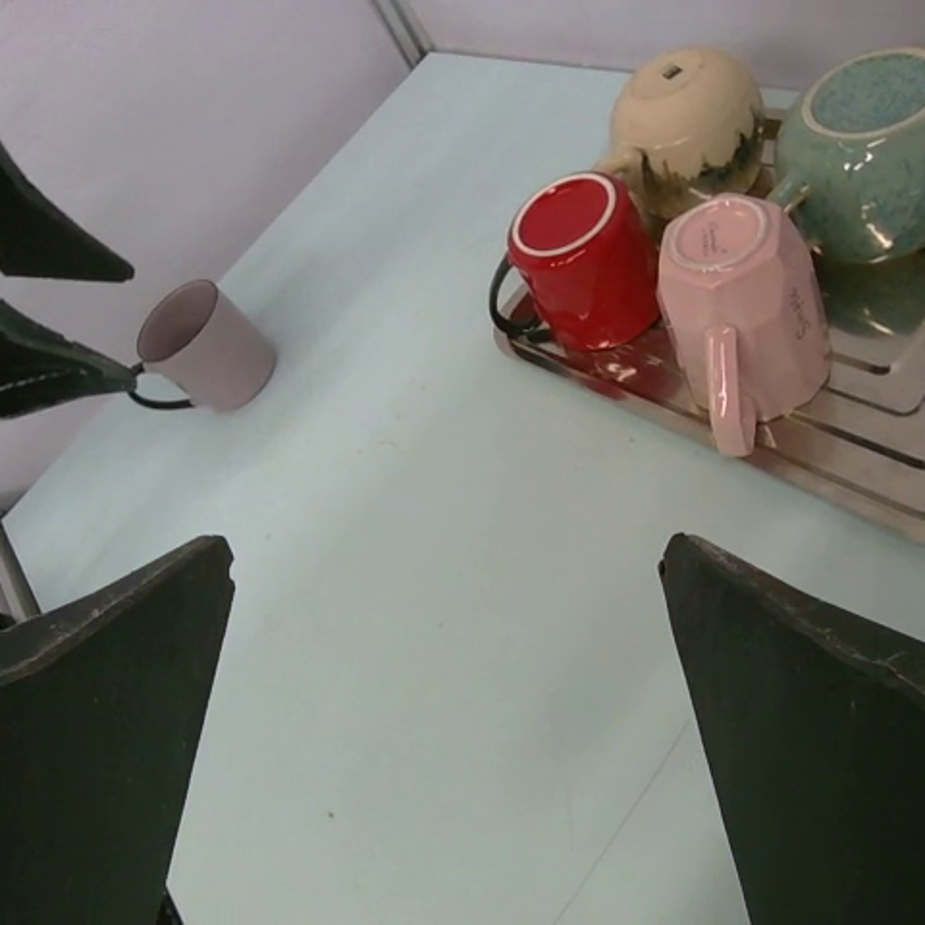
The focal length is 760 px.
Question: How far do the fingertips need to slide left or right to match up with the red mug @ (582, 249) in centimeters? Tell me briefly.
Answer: I'd say 8.0 cm to the right.

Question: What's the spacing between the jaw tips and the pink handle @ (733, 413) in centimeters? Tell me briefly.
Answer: 28.0 cm, roughly.

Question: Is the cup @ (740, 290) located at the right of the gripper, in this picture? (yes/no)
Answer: yes

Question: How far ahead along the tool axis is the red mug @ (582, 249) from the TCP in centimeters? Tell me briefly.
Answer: About 30.6 cm, forward only.

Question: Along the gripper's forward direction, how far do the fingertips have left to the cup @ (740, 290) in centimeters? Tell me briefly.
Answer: 21.3 cm in the pointing direction.

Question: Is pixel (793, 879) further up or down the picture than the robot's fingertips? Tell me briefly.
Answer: Pixel (793, 879) is further down in the picture.

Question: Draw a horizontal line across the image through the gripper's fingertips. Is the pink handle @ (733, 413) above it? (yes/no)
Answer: Yes.

